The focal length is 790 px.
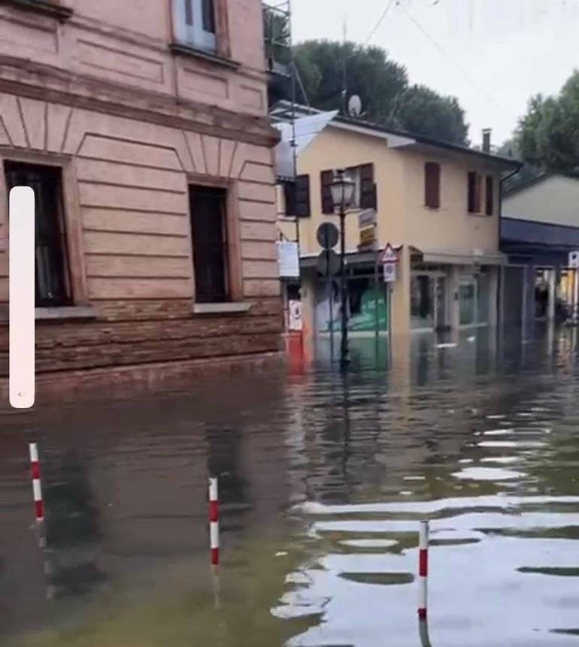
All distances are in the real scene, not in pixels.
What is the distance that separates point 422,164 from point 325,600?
2655cm

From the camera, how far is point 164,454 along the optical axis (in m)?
8.10

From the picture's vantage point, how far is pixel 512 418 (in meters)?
9.79

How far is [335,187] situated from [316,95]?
28.4m

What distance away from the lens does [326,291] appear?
30719 millimetres

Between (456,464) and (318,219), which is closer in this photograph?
(456,464)

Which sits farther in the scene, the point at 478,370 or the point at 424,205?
the point at 424,205

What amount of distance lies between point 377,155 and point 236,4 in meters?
15.0

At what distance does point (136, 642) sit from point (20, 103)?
9.26m

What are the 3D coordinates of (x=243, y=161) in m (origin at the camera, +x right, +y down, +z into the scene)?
(-0.88, -3.07, 14.93)

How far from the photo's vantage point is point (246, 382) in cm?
1388

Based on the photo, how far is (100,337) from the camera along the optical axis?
1242 centimetres

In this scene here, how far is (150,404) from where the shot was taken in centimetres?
1141

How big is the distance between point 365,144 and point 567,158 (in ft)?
60.1

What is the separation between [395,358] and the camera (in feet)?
63.8

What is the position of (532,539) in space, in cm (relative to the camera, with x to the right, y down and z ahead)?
(159, 141, 515)

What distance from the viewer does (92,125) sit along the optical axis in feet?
39.9

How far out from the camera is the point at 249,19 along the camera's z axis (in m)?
14.9

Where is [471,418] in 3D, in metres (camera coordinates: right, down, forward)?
(2.30, 1.21, 9.95)

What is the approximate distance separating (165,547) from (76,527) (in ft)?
2.75

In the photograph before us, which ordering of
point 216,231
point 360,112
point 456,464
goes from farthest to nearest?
point 360,112
point 216,231
point 456,464

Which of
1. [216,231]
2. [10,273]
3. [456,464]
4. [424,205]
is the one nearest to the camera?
[10,273]
